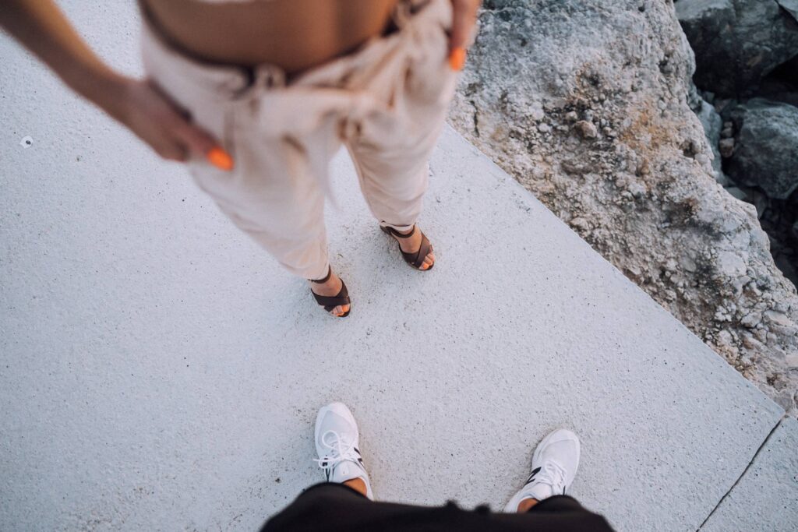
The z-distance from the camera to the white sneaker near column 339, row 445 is 1.19 m.
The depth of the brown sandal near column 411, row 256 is 1.31 m.
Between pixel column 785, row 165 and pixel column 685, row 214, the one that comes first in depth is pixel column 685, row 214.
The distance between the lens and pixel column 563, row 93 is 1.47 m.
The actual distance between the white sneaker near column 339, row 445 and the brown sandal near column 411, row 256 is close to 0.50 m.
